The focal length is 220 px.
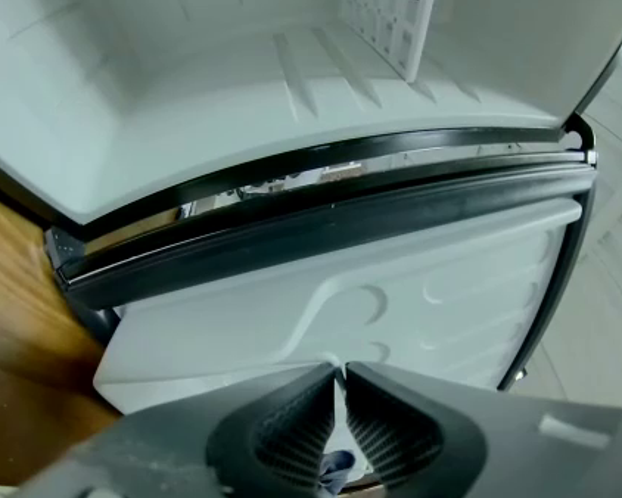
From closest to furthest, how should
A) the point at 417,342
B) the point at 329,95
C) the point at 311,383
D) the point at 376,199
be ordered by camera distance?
the point at 311,383 → the point at 376,199 → the point at 329,95 → the point at 417,342

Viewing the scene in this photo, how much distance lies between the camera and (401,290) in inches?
5.76

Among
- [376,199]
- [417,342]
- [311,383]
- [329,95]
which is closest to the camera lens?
[311,383]

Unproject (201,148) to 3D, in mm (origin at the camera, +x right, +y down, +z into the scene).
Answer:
(-68, -61, 124)

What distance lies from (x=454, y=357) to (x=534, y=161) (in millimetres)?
201

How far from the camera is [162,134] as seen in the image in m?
0.133

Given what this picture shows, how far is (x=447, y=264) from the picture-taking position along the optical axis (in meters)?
0.141

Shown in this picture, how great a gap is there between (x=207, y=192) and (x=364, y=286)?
11.7 cm

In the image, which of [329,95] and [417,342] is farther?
[417,342]

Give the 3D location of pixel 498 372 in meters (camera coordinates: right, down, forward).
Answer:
(0.266, 0.180, 0.229)

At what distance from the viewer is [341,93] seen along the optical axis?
12.6cm

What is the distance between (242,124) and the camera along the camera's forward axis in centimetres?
12.5

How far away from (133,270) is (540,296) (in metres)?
0.363

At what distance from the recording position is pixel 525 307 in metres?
0.175

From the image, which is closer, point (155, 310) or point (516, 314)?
point (155, 310)

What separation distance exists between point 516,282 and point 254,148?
0.245 metres

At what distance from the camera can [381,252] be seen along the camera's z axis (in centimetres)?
11.3

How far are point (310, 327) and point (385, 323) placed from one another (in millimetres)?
57

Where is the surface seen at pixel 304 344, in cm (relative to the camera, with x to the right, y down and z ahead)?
(-0.6, 7.2, 16.1)

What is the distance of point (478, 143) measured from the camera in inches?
5.11

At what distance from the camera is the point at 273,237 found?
4.37 inches

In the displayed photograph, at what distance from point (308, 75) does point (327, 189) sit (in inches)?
3.90

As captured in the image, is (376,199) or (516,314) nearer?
(376,199)
